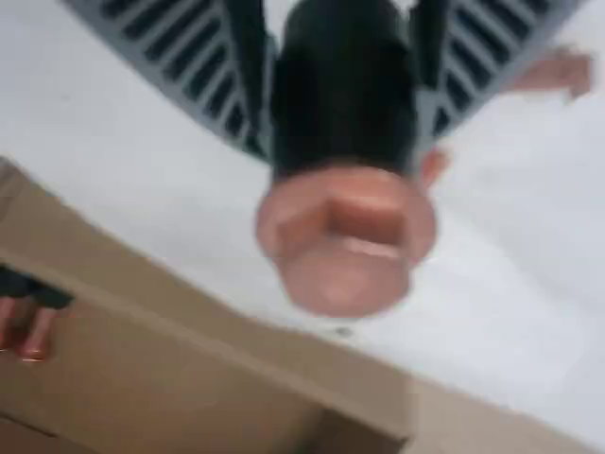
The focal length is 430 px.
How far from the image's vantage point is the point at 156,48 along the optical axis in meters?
0.10

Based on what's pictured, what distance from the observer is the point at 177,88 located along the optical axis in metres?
0.11

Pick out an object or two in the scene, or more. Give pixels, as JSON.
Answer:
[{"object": "copper bolt", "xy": [345, 237]}, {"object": "black sleeve", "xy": [342, 90]}]

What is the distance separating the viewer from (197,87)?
0.362ft

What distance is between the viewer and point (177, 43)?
0.10 metres

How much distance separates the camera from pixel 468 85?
10.9cm

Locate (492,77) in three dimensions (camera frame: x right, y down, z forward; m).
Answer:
(0.044, -0.037, 0.105)

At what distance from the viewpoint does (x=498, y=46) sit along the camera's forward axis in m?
0.10

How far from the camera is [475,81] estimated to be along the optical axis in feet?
0.35

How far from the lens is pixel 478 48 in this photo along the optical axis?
0.332 ft
